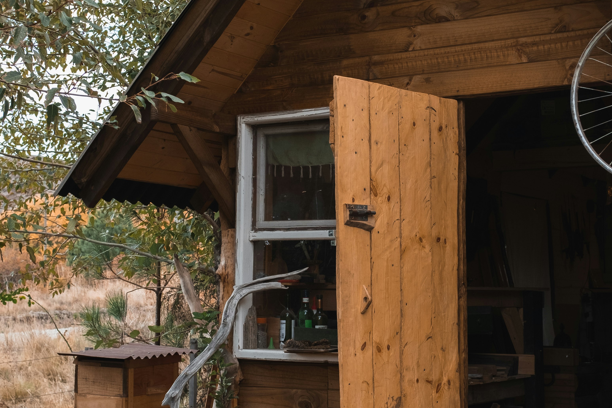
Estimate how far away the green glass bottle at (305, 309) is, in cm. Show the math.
Opposite edges: (306, 294), (303, 327)
Real size ≈ 21.0 cm
Apparent size = √((306 - 303)² + (327 - 294)²) = 33 px
Focal length ≈ 980 px
Distance from the camera = focal length · real size / apparent size = 980 · 21.0 / 33 = 623.6 cm
